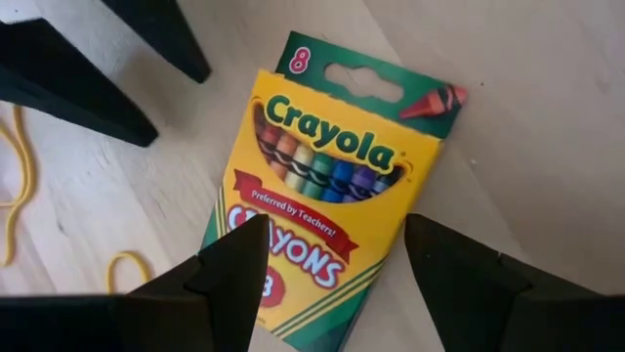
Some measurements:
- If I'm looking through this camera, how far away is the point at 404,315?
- 12 centimeters
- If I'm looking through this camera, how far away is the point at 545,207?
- 10 centimeters
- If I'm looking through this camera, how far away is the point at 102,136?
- 17 centimeters
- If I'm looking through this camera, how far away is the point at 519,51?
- 10 centimeters
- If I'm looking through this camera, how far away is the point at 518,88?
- 10 centimeters
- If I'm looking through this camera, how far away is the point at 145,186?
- 16 centimeters
